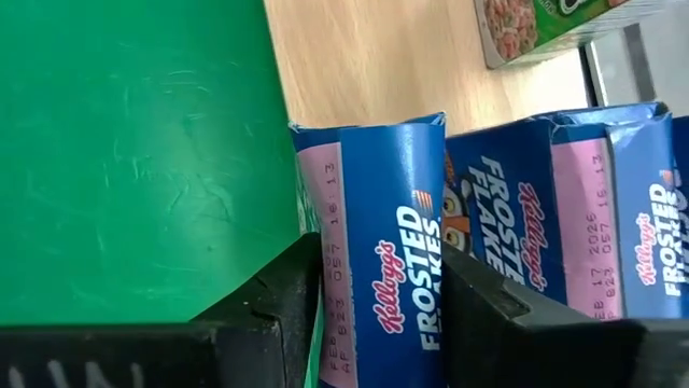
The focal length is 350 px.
Tell me how far into the scene the surface at [173, 124] sits, measured from the camera. [cm] A rough figure will do. 23 centimeters
Find the distance between the surface at [178, 274] and the camera. [cm] A rough figure will do. 23 centimeters
Estimate how far from the lens the surface at [230, 99] is. [cm] A rough figure will do. 24 centimeters
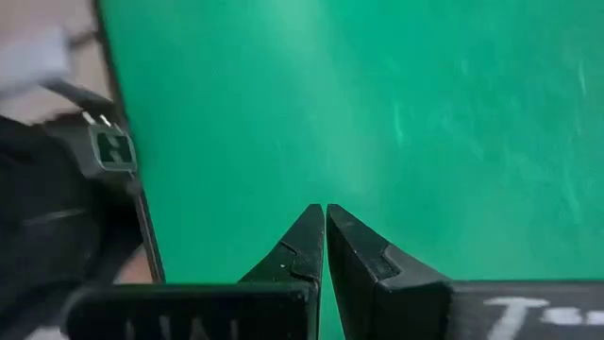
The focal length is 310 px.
Tell me how far into the scene the surface at [492, 261] sits, measured from the camera. [cm] A rough figure will do. 24 centimeters
Find the distance between the surface at [477, 242] and the camera. [cm] A rough figure will do. 24 centimeters
Estimate how far from the lens the surface at [285, 52] is. [cm] A rough figure will do. 32 centimeters
